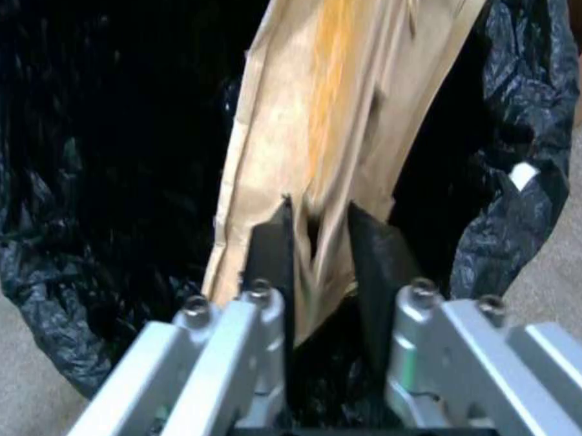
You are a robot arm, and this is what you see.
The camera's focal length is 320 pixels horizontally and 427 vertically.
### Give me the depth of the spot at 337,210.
That's 12.2 centimeters.

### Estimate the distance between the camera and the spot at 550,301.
About 45.5 centimeters from the camera.

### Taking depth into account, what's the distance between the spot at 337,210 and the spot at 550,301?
50.3 centimeters

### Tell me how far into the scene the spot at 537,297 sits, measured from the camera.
That's 45.8 centimeters.

